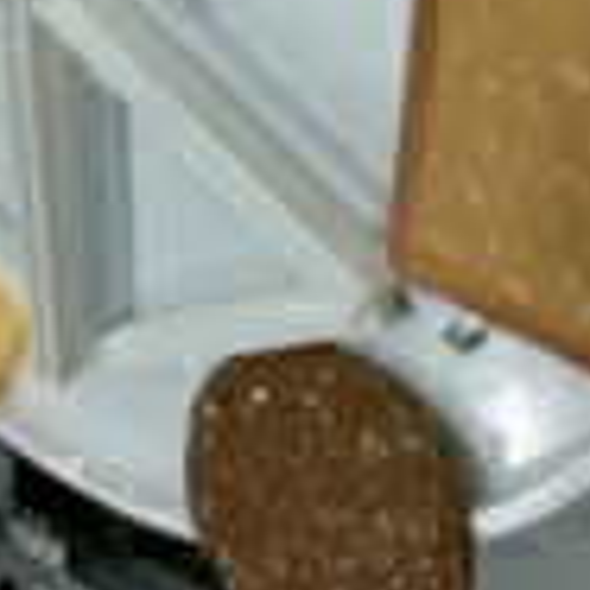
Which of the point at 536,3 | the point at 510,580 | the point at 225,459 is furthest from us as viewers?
the point at 510,580

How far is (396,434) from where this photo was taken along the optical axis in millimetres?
180

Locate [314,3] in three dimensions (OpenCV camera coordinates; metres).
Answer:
(0.003, -0.048, 0.160)

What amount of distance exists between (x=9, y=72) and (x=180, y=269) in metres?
0.051

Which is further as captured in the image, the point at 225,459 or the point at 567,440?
the point at 225,459

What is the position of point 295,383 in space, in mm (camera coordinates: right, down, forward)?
(0, 18, 194)

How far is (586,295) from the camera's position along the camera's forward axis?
0.132m

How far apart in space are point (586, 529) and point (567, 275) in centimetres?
16.7

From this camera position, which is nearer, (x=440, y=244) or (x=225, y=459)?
(x=440, y=244)

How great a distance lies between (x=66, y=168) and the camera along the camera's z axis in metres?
0.193

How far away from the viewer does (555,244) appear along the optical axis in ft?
0.434

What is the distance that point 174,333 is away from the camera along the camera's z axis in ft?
0.671

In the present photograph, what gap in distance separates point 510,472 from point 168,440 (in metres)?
0.091

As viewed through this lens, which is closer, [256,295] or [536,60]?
[536,60]

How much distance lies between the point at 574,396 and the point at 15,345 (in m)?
0.143

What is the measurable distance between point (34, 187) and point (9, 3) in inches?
1.35

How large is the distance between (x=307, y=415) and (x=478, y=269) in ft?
0.204

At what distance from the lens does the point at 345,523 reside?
0.632 ft

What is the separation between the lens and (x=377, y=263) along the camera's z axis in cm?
15.7

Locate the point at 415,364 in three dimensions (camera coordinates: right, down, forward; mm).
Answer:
(23, 13, 180)

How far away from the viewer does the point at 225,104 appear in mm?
165

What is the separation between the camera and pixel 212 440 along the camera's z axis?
212 millimetres

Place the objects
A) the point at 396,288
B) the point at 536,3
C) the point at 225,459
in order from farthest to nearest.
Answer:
the point at 225,459, the point at 396,288, the point at 536,3
